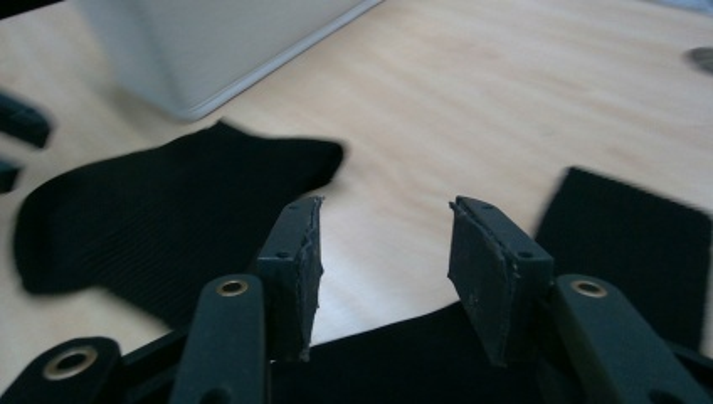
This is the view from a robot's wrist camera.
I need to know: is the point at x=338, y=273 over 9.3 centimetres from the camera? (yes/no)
Yes
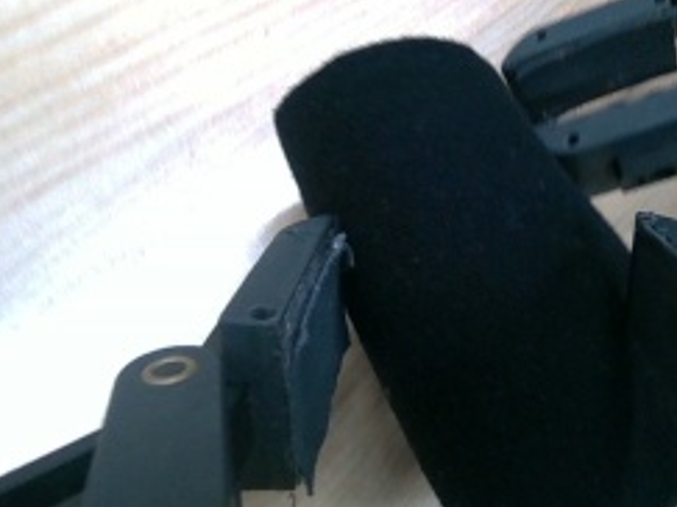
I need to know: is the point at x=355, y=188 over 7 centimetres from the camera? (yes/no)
Yes
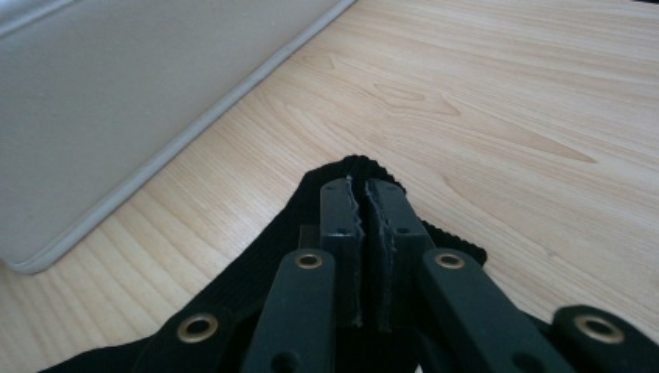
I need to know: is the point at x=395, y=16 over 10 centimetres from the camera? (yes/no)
Yes
